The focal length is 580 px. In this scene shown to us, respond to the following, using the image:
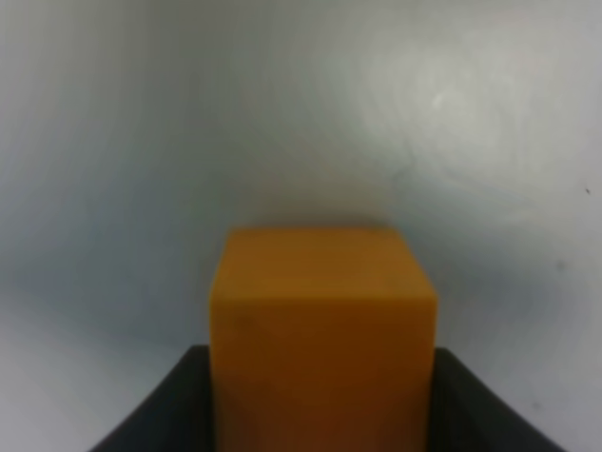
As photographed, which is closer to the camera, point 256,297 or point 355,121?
point 256,297

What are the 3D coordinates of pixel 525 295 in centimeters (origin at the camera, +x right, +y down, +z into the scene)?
(5.9, 1.8, 15.3)

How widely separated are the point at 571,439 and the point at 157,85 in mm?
150

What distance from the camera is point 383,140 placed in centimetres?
14.1

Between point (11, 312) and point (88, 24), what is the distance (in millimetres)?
84

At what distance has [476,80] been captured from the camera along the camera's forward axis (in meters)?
0.134

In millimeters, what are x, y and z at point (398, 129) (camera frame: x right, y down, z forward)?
(24, -23, 139)

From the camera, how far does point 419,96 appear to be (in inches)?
5.36

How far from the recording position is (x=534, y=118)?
13.6 centimetres

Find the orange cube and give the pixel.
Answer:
[320, 321]

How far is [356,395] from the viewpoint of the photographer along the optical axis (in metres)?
0.115

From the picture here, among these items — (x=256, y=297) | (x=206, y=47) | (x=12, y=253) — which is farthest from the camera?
(x=12, y=253)

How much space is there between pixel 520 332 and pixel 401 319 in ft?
0.203

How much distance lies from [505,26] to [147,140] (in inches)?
3.46

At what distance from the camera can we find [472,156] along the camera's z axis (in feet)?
0.462

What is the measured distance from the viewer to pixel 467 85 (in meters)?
0.135

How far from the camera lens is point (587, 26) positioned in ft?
0.421

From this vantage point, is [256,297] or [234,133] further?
[234,133]
